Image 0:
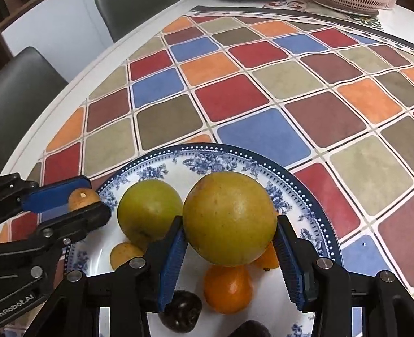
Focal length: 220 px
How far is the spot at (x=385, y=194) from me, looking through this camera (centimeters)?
Estimated at 14.4cm.
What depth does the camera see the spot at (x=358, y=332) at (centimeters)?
9.6cm or so.
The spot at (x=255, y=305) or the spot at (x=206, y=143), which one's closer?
The spot at (x=255, y=305), by the look of it.
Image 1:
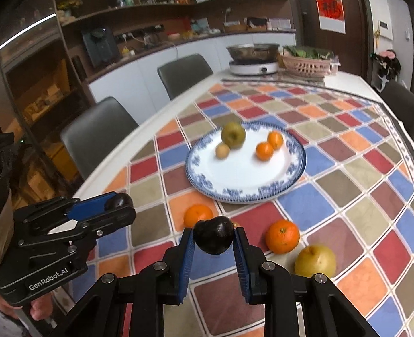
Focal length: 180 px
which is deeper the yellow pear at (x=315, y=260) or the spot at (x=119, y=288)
My answer is the yellow pear at (x=315, y=260).
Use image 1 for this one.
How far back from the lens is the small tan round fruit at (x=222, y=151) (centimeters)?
Roughly 31.8cm.
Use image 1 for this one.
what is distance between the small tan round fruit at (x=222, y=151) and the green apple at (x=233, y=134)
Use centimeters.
It's about 3.9cm.
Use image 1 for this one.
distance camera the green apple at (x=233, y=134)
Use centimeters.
Approximately 32.1cm.
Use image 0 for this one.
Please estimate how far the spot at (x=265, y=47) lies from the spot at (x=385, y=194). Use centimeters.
I'd say 26.5cm.
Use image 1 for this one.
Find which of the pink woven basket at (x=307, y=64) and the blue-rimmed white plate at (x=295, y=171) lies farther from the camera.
the pink woven basket
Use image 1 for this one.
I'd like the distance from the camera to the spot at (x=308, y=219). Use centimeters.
The camera is 20.4cm from the spot at (x=308, y=219).
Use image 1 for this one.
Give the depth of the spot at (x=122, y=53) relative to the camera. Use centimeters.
116.2cm, roughly.
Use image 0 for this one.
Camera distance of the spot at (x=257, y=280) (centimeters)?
Around 13.4cm.
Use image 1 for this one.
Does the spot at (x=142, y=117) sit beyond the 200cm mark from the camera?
no
